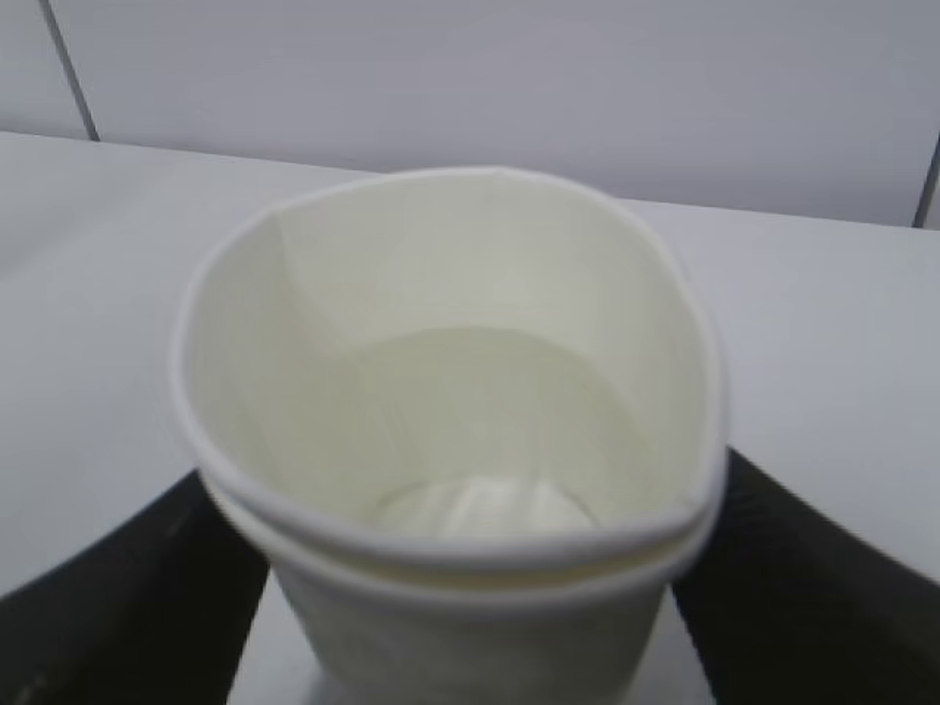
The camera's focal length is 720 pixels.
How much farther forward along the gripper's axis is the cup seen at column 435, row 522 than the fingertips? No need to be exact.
3 centimetres.
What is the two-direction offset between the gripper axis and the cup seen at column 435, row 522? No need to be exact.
1 centimetre left, 3 centimetres down.
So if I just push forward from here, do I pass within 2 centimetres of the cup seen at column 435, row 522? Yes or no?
No.
